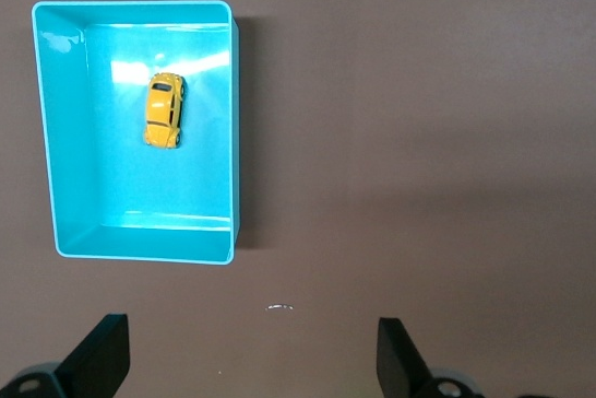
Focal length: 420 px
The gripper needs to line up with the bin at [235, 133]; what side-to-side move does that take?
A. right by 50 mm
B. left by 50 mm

B

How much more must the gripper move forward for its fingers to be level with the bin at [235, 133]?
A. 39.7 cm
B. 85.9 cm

A

